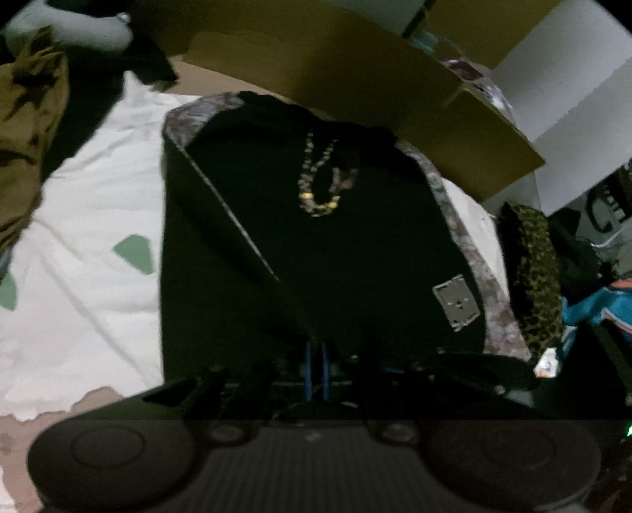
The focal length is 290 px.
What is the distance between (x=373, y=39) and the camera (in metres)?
0.37

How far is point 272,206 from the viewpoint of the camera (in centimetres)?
34.2

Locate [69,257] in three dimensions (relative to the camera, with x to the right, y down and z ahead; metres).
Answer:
(-0.263, -0.018, 0.228)

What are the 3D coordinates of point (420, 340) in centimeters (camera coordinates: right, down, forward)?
(13.3, 8.4, 34.6)

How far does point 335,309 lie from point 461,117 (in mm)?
396

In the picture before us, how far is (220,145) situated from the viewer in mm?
338

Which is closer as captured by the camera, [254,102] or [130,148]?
[130,148]

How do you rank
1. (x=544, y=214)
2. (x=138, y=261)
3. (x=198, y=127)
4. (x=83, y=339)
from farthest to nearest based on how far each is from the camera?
(x=544, y=214) > (x=198, y=127) > (x=138, y=261) > (x=83, y=339)

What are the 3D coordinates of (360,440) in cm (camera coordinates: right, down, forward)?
(1.0, 3.5, 5.4)

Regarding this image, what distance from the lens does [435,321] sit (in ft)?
1.20

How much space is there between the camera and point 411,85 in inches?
16.28

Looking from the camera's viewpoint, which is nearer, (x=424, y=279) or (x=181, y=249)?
(x=181, y=249)

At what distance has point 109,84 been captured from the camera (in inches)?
9.92

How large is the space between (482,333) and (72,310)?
53.3 centimetres

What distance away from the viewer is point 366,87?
0.45 m

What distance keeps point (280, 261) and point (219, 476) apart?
284mm

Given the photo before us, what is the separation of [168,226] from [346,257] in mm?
211

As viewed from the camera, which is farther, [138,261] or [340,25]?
[340,25]

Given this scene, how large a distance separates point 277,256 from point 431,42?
53.2 centimetres

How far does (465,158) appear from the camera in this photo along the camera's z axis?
47.4cm

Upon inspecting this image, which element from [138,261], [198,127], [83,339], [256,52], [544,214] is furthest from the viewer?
[544,214]

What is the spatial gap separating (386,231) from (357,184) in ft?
0.26

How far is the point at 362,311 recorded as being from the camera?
334mm
